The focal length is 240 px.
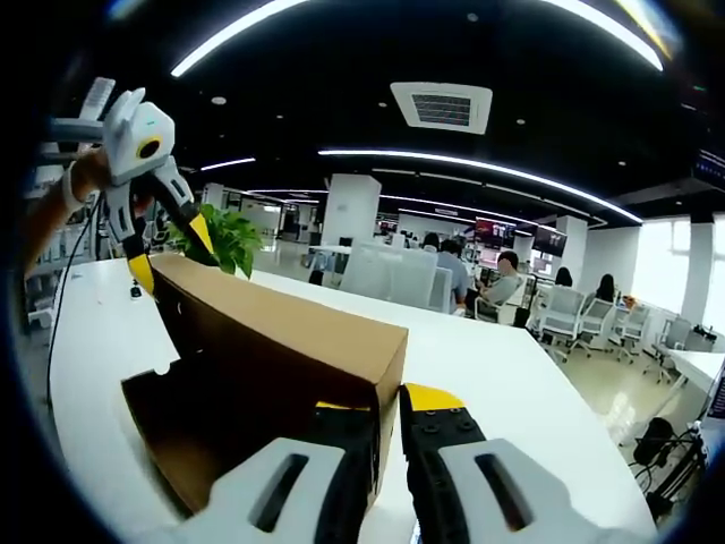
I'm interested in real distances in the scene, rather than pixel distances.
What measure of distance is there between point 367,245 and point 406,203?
4006mm

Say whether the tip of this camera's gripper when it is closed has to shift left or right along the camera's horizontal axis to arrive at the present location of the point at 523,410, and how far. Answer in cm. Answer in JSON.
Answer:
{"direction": "right", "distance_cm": 28.2}

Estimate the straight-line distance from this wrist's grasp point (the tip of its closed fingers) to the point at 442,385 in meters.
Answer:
0.392

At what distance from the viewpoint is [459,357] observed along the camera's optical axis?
23.38 inches

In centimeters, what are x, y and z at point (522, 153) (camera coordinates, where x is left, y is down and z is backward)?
(-201.4, -174.2, -259.5)

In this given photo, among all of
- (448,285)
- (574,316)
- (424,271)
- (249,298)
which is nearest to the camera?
(249,298)

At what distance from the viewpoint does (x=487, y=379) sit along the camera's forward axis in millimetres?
491

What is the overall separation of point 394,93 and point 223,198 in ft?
16.861

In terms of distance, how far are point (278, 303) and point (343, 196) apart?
5173mm

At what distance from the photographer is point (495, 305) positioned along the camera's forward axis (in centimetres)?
227.8

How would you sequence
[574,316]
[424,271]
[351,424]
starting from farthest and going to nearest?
[574,316] → [424,271] → [351,424]

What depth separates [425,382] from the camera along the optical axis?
46.7 centimetres

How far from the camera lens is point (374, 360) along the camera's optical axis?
0.279ft

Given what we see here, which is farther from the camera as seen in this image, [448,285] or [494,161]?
[494,161]

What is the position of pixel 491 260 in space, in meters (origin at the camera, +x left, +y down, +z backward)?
(-1.577, -0.246, -3.127)

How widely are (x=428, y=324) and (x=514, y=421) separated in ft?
1.663

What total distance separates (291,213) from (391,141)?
287.3 cm

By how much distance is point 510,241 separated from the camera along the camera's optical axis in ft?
9.705

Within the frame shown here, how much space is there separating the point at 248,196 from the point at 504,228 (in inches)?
216.05

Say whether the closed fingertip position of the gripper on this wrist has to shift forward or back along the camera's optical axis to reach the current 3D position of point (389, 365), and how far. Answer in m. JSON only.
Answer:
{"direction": "back", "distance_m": 0.043}

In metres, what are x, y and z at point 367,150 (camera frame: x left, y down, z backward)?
(0.198, -2.146, -3.635)

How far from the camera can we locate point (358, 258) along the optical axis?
4.103ft

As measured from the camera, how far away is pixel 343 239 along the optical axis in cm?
503.5

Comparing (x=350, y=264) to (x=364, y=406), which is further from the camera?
(x=350, y=264)

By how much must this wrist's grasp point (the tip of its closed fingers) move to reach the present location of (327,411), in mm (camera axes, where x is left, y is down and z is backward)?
(30, -6, 51)

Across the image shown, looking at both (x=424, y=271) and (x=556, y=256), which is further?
(x=556, y=256)

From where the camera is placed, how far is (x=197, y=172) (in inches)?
170.20
